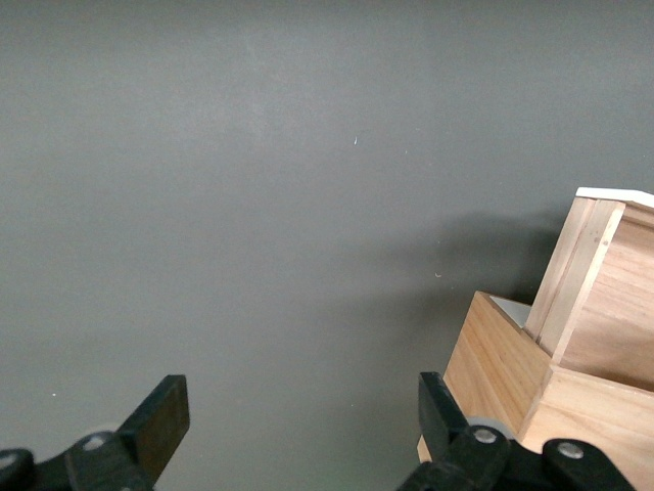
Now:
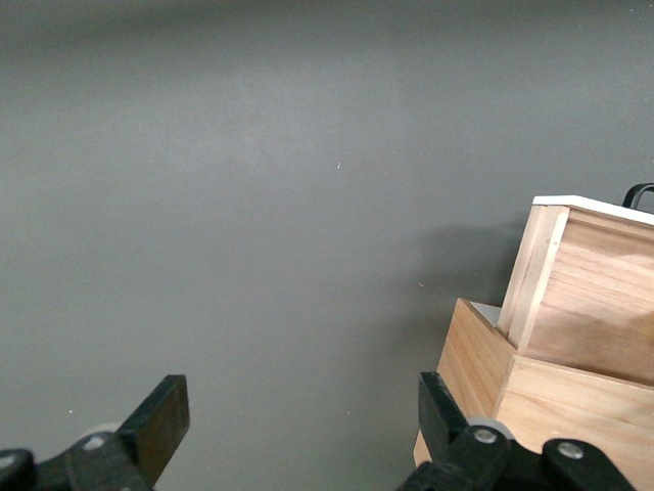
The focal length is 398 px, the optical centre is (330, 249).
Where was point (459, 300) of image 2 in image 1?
[477, 293]
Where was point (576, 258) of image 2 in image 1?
[619, 258]
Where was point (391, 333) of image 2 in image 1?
[402, 325]
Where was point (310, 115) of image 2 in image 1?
[326, 81]
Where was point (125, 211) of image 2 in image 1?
[114, 181]
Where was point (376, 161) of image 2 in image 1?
[397, 137]
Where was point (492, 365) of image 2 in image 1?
[521, 372]
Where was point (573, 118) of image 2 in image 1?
[619, 99]
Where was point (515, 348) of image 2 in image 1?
[549, 355]
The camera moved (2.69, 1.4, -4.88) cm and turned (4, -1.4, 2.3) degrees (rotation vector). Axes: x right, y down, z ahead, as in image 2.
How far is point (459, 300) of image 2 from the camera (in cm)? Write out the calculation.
Match in image 1: (477, 293)
Lens distortion: small
Corrected for the turn = (477, 293) rotated by (-4, 1.4, -2.3) degrees = (492, 316)
Parallax in x = 492 - 459 = 33 px
Pixels from centre = 492 - 330 = 162 px
Depth = (focal length · move right - pixels from centre · move ahead) / parallax = (398 · 2.69 - 162 · (-4.88)) / 33 = (1070.62 - (-790.56)) / 33 = 1861.18 / 33 = 56.4 cm
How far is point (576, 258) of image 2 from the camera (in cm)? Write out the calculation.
Match in image 1: (619, 258)
Lens distortion: small
Corrected for the turn = (619, 258) rotated by (-4, 1.4, -2.3) degrees = (636, 274)
Parallax in x = 636 - 576 = 60 px
Pixels from centre = 636 - 330 = 306 px
Depth = (focal length · move right - pixels from centre · move ahead) / parallax = (398 · 2.69 - 306 · (-4.88)) / 60 = (1070.62 - (-1493.28)) / 60 = 2563.9 / 60 = 42.7 cm
